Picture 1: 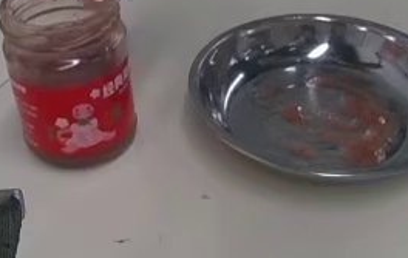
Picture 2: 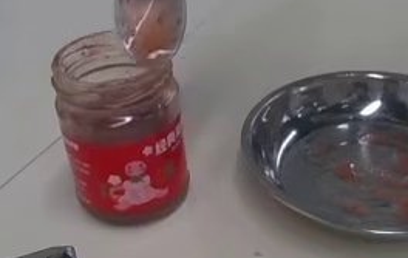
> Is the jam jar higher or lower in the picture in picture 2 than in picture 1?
Lower
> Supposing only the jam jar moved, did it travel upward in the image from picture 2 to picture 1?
Yes
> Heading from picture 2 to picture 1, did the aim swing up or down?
Down
